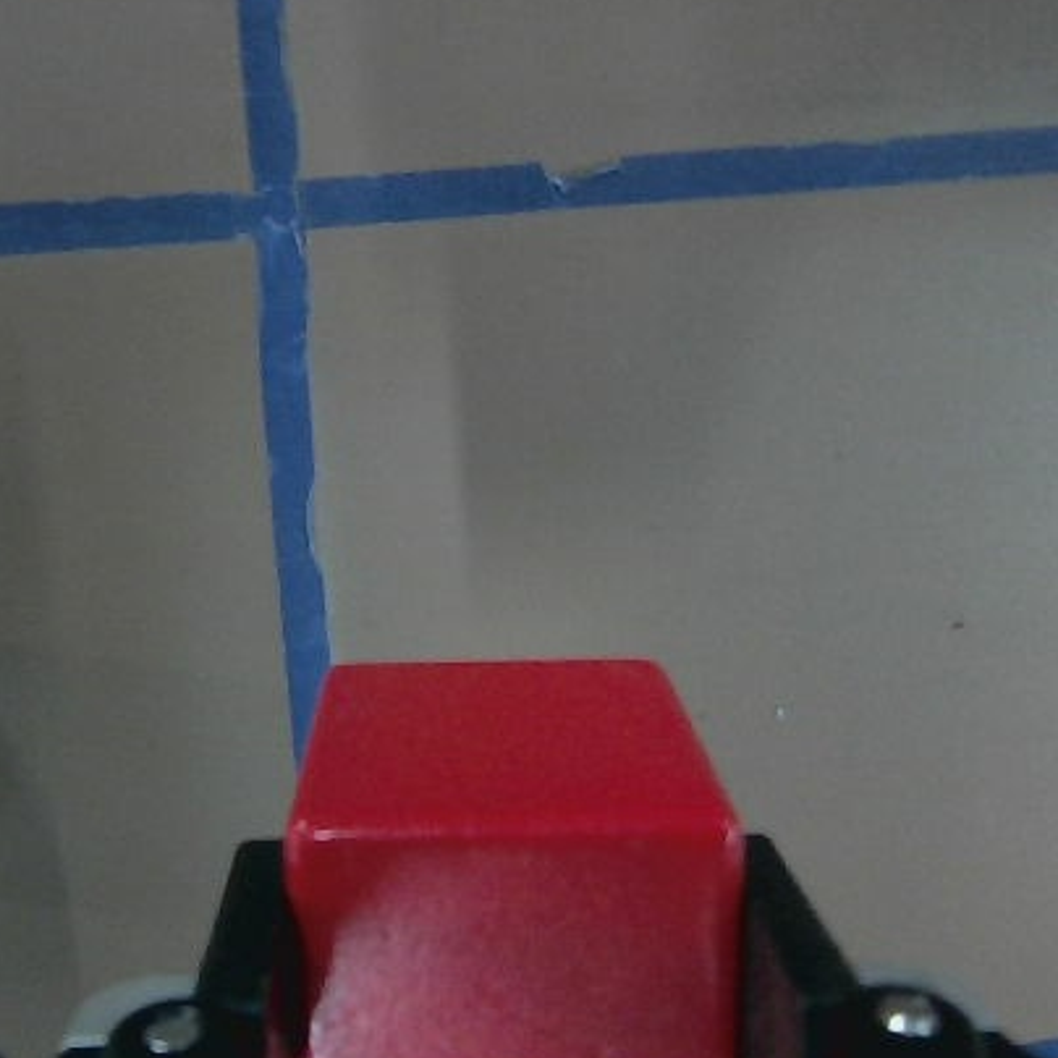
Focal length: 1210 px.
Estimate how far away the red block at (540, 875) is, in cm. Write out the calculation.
Actual span ≈ 5.1 cm
Edges: (286, 875), (739, 875)
Span in the image = 739 - 286 = 453 px
Distance = focal length × actual span / span in the image = 1210 × 5.1 / 453 = 13.6 cm
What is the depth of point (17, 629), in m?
0.26
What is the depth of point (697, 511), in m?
0.27
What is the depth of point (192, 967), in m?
0.28
